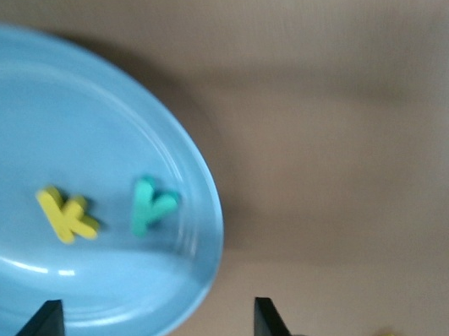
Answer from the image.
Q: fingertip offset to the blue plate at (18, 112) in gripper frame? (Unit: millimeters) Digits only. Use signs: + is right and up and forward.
-65, 95, -5
